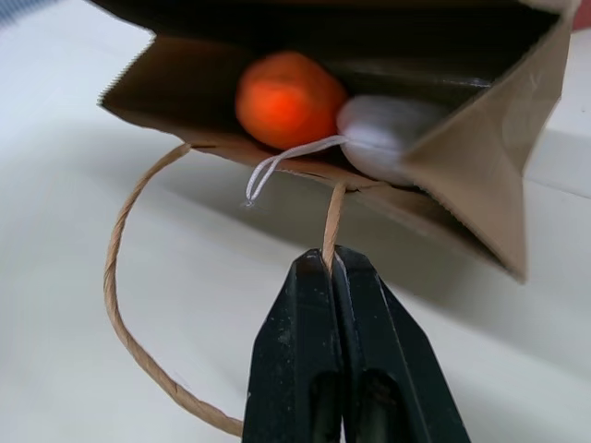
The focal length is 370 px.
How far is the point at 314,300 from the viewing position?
0.232 ft

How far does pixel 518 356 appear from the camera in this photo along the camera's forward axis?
6.52 inches

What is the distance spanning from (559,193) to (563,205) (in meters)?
0.01

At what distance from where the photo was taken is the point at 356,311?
2.64 inches

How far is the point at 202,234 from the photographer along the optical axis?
0.24 m

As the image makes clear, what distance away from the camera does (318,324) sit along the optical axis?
65 mm

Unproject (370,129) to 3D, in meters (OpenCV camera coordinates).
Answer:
(0.041, -0.047, 0.185)

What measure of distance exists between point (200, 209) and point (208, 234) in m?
0.02

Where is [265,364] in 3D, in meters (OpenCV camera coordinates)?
(-0.004, 0.024, 0.061)

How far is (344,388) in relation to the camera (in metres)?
0.06

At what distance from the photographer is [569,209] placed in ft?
0.69

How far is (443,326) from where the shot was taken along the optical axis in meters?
0.18

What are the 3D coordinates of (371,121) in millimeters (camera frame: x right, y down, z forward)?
(42, -52, 187)

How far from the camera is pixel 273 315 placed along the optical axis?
0.07m
